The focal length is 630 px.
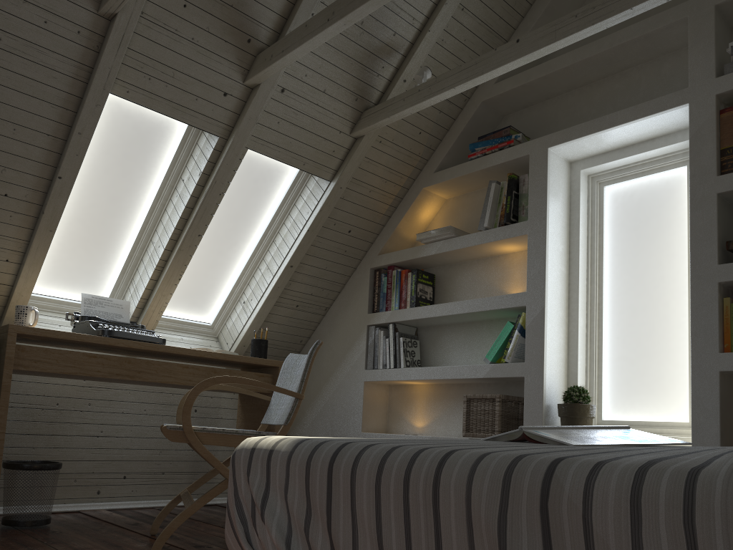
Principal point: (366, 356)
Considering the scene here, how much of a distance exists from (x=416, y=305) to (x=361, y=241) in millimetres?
520

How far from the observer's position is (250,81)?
261 centimetres

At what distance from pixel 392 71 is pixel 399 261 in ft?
3.16

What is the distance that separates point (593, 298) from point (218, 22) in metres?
1.97

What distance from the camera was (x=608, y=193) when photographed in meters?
3.00

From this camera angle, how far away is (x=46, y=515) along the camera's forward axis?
2612 mm

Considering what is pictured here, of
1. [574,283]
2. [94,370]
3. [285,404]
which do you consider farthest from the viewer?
[574,283]

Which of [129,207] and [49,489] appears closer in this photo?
[49,489]

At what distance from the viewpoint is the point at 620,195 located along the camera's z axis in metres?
2.95

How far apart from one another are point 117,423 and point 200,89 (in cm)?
171

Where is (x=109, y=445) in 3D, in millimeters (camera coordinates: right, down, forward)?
(-1320, 452, 3229)

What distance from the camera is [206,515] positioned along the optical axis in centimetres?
313

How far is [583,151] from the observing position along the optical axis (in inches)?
113

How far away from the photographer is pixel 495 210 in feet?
9.99

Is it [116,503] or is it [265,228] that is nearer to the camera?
[116,503]

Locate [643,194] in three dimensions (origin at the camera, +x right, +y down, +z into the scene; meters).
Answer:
(1.27, -0.74, 2.87)

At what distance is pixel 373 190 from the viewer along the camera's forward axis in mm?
3348

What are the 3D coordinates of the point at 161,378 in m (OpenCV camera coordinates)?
(-0.95, 0.10, 2.91)

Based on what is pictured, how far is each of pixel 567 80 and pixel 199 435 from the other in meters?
2.31

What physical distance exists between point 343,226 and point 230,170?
2.55 ft

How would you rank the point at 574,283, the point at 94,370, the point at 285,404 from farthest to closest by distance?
the point at 574,283 > the point at 94,370 > the point at 285,404

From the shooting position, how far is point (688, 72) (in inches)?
95.5

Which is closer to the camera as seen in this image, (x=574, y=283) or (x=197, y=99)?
(x=197, y=99)
